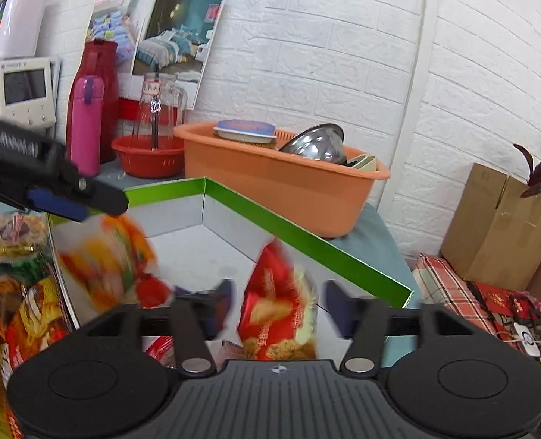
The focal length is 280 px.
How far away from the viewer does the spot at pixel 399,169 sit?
57.4 centimetres.

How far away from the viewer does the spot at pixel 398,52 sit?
47.5 centimetres.

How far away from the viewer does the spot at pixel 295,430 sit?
3.9 centimetres.

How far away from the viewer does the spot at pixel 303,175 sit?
34.4 centimetres.

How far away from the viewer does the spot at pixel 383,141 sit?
56.0 centimetres.

